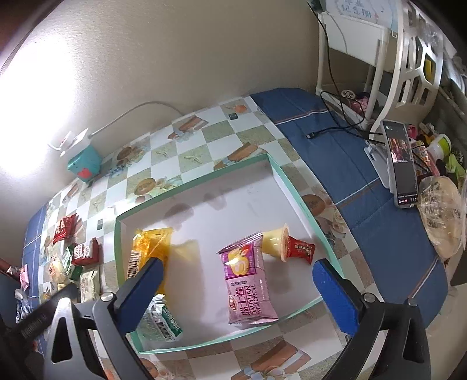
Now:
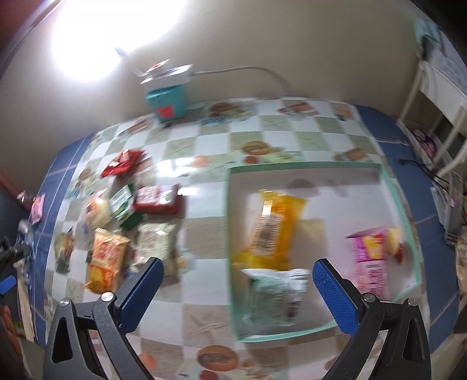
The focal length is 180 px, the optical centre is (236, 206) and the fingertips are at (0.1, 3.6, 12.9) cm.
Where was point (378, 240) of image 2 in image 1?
[245, 252]
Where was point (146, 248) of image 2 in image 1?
[84, 291]
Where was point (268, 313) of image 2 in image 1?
[148, 331]
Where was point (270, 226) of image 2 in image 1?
[134, 262]
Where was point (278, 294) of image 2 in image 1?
[144, 316]
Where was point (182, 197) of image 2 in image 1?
[100, 246]
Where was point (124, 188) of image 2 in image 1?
[66, 249]
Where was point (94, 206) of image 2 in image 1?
[53, 268]
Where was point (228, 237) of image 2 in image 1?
[117, 276]
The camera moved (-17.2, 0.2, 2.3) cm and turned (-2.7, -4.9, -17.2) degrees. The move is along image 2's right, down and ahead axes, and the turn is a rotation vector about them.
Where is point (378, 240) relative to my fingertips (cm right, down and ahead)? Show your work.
Same point in image 1: (245, 252)
Lens distortion: too large to triangulate
Depth ~ 17.5 cm
Right of the camera ~ 18.3 cm
Down from the camera ~ 4.5 cm
Offset = (right, down, depth) - fingertips = (18.3, 4.5, 17.5) - (0.1, 3.6, 12.9) = (18.2, 0.9, 4.6) cm
Is that point where the fingertips would close? no
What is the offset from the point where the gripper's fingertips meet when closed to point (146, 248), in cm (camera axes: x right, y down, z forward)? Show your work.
Same point in image 1: (84, 291)
Lens distortion: too large to triangulate
Depth ~ 22.0 cm
Right of the camera ~ -12.4 cm
Down from the camera ~ 5.7 cm
Offset = (right, down, depth) - fingertips = (-12.4, 5.7, 22.0) - (0.1, 3.6, 12.9) = (-12.5, 2.1, 9.1) cm
Is that point where the fingertips would close? no
